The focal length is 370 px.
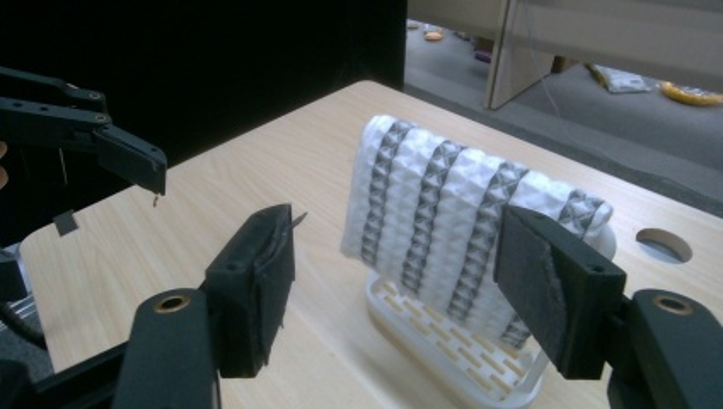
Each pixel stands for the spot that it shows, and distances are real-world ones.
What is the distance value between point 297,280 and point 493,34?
1638 mm

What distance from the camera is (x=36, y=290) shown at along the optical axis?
0.39 m

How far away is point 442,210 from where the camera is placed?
0.687 ft

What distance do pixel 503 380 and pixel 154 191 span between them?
28.0cm

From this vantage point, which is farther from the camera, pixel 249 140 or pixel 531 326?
pixel 249 140

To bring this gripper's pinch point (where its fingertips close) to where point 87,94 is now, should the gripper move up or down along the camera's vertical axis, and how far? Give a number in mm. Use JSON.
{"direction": "up", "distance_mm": 67}

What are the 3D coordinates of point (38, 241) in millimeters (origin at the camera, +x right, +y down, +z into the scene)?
(-389, 44, 444)

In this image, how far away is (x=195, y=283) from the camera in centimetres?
38.7

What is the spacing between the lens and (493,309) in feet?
0.71

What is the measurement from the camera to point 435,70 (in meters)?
2.15

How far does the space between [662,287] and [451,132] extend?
32.7 centimetres

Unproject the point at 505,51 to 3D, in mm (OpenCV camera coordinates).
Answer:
(628, -663, 1603)

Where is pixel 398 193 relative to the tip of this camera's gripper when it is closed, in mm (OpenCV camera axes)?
(14, -13, 115)

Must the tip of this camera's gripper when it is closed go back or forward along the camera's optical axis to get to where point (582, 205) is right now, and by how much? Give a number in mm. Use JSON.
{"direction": "forward", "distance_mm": 51}

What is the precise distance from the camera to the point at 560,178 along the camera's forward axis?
478mm

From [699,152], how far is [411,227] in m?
1.81

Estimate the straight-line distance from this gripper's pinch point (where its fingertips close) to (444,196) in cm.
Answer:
10.0

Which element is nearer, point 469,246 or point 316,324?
point 469,246

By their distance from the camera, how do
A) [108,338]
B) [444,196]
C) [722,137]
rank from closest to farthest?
[444,196] < [108,338] < [722,137]

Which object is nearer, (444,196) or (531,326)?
(531,326)

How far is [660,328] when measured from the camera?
2.25 inches

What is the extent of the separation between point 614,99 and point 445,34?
119.2 cm

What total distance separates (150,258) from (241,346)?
41.0cm

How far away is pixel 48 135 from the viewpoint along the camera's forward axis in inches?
7.24

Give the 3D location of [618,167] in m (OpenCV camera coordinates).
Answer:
(0.998, -0.142, 1.429)

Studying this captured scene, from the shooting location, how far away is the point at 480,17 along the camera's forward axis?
5.388 feet

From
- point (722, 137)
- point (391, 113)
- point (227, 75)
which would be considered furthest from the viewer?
point (722, 137)
